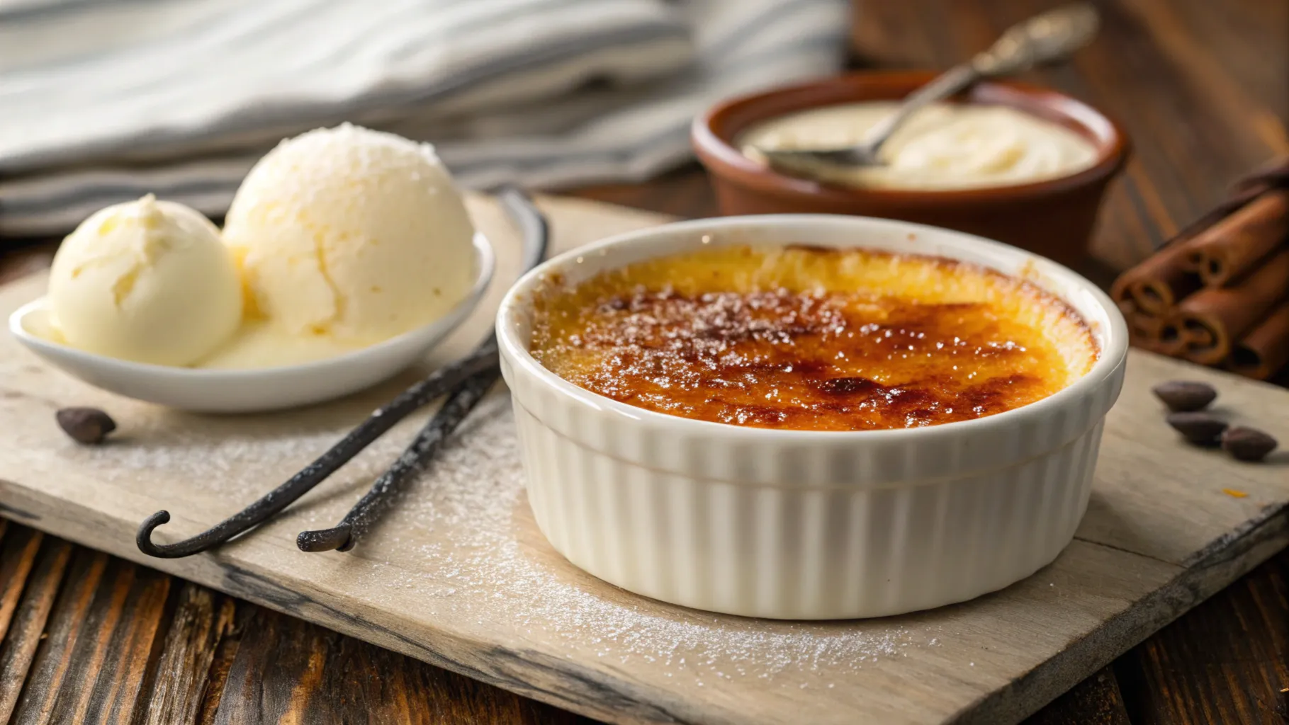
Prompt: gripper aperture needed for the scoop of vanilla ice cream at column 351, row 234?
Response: 1.8 inches

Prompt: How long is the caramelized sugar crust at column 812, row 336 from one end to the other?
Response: 3.8 inches

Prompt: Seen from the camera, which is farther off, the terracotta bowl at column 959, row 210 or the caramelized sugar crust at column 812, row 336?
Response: The terracotta bowl

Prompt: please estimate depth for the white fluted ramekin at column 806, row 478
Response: 11.1 inches

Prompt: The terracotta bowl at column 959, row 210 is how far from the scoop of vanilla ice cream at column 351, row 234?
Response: 5.1 inches

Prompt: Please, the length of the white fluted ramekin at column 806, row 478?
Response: 3.5 inches

